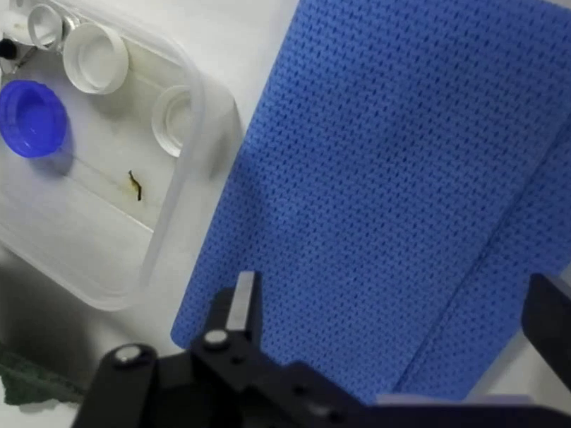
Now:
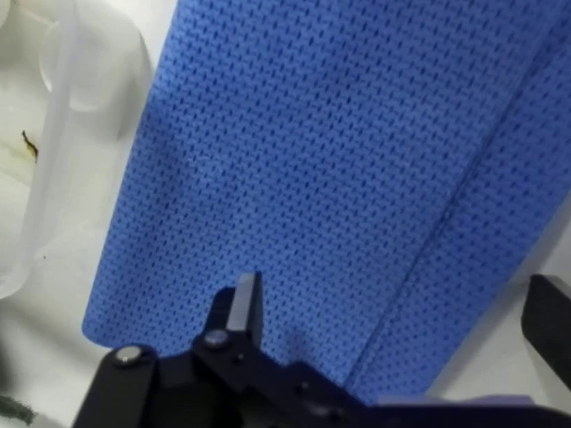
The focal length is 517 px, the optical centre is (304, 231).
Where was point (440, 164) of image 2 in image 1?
[479, 214]
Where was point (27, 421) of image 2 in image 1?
hidden
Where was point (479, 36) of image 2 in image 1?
[512, 117]
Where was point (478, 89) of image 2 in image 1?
[510, 157]
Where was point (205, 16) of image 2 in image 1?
[292, 91]
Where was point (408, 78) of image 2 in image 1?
[454, 145]
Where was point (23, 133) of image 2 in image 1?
[130, 172]
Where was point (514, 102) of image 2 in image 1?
[540, 168]
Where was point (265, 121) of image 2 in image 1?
[334, 173]
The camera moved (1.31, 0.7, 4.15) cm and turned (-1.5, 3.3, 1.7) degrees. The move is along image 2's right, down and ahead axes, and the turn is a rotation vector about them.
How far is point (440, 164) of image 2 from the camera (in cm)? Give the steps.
Same point in image 1: (479, 214)
Lens distortion: small
Corrected for the turn = (479, 214) rotated by (1.5, -3.3, -1.7) degrees = (446, 196)
Parallax in y = 196 − 164 = 32 px
Pixels from centre = 196 − 231 = -35 px
Depth = (focal length × move down − pixels from centre × move ahead) ÷ parallax = (517 × 0.7 − (-35) × 4.15) ÷ 32 = (361.9 − (-145.25)) ÷ 32 = 507.15 ÷ 32 = 15.8 cm
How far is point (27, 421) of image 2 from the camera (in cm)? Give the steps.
Same point in image 1: hidden, so can't triangulate
Depth by eye ≈ 24.9 cm
